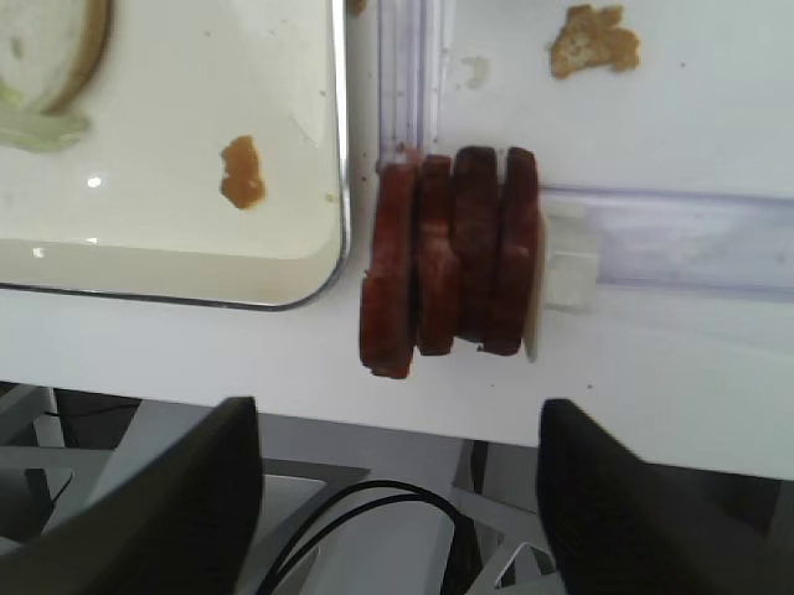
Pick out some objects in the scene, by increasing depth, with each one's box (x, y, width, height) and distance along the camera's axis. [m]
- brown food piece: [360, 164, 57, 215], 0.155 m
- brown food piece: [483, 148, 58, 208], 0.156 m
- brown food piece: [453, 148, 46, 194], 0.157 m
- brown food piece: [418, 156, 44, 200], 0.159 m
- brown food piece: [551, 5, 89, 74], 0.185 m
- clear plastic container: [380, 0, 414, 298], 0.195 m
- bread slice: [0, 0, 110, 113], 0.197 m
- brown food piece: [36, 0, 76, 113], 0.200 m
- green lettuce piece: [0, 77, 22, 31], 0.202 m
- green lettuce piece: [0, 100, 89, 52], 0.206 m
- brown food piece: [221, 135, 44, 74], 0.219 m
- white tray: [0, 0, 350, 309], 0.230 m

